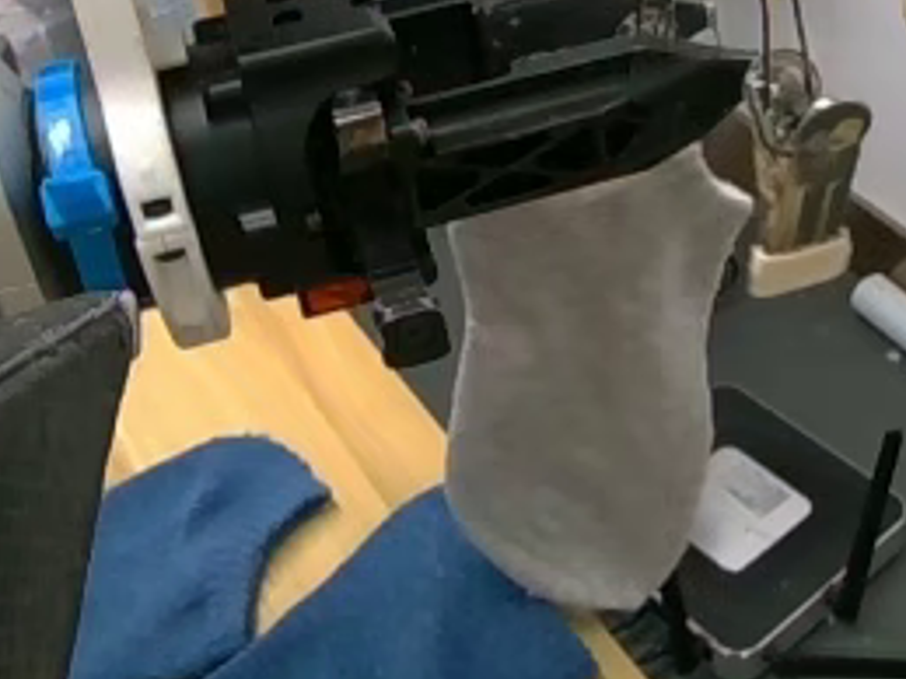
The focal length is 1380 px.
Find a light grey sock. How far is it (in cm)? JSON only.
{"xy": [582, 393], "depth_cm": 37.7}
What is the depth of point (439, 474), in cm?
47.6
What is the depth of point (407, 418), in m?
0.500
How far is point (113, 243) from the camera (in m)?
0.249
